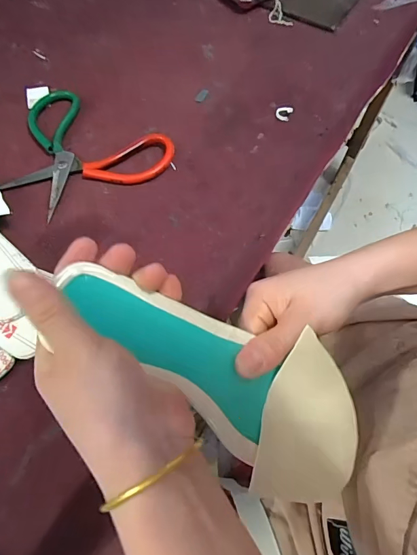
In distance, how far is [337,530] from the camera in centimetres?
32.1

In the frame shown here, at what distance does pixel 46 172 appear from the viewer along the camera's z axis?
1.399ft

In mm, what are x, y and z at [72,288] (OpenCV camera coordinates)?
(-77, 6, 220)

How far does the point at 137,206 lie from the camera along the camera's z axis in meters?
0.415

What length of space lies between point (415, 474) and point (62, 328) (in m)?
0.248

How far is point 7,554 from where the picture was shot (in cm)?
27.0

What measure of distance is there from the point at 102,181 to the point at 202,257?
14.6cm

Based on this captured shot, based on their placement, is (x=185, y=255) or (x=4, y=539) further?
(x=185, y=255)

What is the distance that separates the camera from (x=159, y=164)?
423mm

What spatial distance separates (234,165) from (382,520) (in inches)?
13.92

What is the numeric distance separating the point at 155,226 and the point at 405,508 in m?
0.310

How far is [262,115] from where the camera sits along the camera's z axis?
0.476 m

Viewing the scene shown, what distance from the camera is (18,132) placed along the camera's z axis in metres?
0.468

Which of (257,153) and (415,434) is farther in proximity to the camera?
(257,153)

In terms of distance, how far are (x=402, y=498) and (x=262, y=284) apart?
0.550 ft

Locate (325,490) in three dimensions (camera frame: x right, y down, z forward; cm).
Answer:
(7.7, 14.0, 25.7)

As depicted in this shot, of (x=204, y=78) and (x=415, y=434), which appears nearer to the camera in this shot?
(x=415, y=434)

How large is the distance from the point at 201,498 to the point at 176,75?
49.4 centimetres

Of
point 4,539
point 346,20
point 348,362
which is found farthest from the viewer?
point 346,20

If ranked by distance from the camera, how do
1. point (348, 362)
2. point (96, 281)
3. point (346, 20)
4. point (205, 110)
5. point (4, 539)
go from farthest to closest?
point (346, 20), point (205, 110), point (348, 362), point (4, 539), point (96, 281)

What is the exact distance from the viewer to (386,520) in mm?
254

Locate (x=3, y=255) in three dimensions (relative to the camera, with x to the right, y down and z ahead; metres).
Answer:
(-0.183, -0.020, 0.346)

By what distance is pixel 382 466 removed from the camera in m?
0.274
